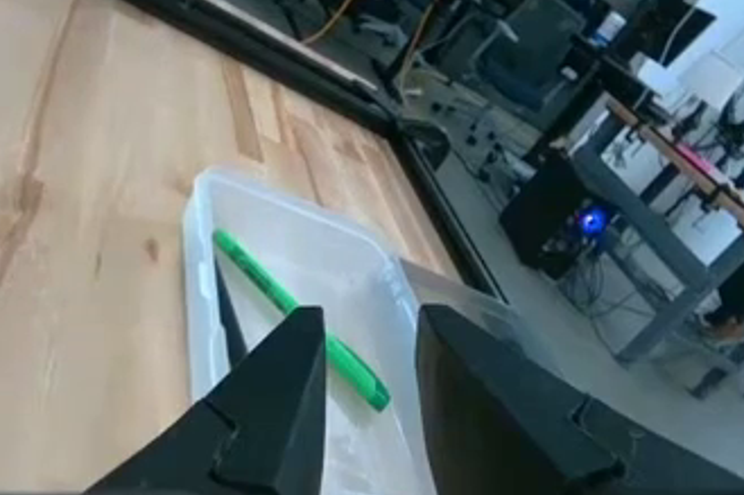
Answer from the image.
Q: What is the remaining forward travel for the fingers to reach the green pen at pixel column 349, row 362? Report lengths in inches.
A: 9.2 inches.
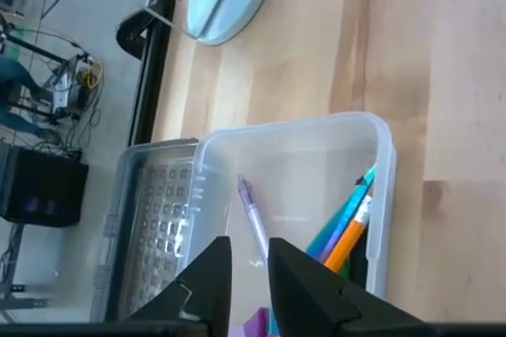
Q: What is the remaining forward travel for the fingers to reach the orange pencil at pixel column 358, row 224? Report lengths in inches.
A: 2.5 inches.
